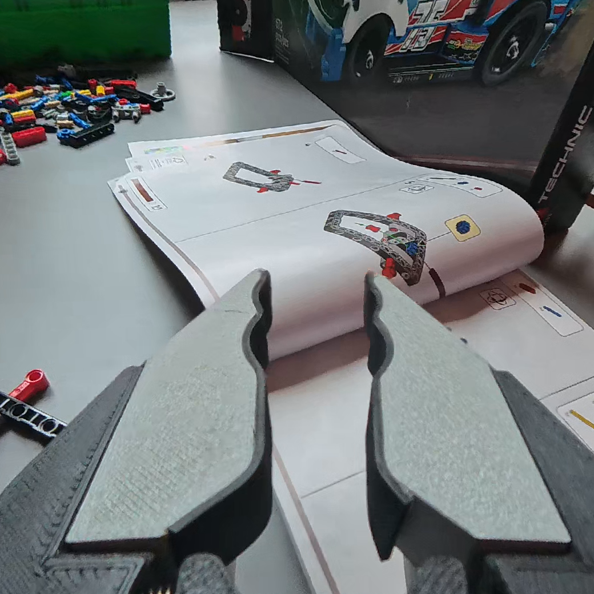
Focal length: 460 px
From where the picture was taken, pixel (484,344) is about 233mm away.
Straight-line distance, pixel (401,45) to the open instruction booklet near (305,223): 191mm.
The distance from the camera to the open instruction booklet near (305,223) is 253mm.
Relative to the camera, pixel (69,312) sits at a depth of 246mm.
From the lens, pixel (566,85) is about 239mm away.
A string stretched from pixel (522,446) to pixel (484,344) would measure 169mm.
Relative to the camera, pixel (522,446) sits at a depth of 74mm.
